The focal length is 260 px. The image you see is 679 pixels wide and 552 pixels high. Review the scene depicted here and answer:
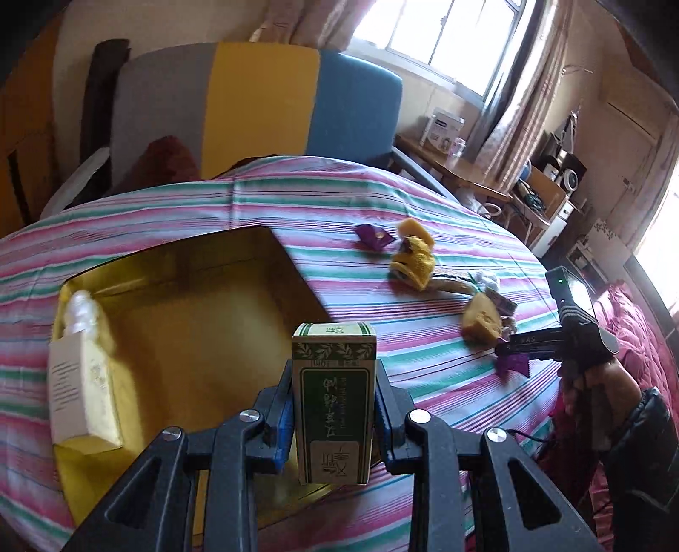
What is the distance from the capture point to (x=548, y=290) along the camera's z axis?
571mm

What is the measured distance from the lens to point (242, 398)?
0.684 ft

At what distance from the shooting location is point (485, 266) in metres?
0.520

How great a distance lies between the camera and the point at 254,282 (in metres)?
0.307

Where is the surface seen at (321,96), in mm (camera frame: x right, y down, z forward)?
(-60, -659, 790)

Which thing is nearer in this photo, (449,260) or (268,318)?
(268,318)

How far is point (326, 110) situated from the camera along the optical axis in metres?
0.828

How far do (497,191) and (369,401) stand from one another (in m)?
1.344

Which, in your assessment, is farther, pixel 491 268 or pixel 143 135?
pixel 143 135

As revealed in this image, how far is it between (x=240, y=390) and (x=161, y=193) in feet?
1.272

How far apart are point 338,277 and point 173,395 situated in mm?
249

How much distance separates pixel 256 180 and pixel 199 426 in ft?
1.367

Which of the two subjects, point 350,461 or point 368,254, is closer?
point 350,461

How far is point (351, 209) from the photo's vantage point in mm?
493

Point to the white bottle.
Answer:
[84, 374]

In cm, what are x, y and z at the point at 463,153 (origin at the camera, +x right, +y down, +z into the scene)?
(83.8, -84.5, 149.3)

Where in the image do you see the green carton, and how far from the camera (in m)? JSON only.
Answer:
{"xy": [334, 400], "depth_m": 0.087}

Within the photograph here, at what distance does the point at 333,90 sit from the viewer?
2.605ft

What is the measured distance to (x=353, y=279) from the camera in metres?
0.363

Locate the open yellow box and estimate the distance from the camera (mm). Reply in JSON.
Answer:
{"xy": [204, 326], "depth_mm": 248}
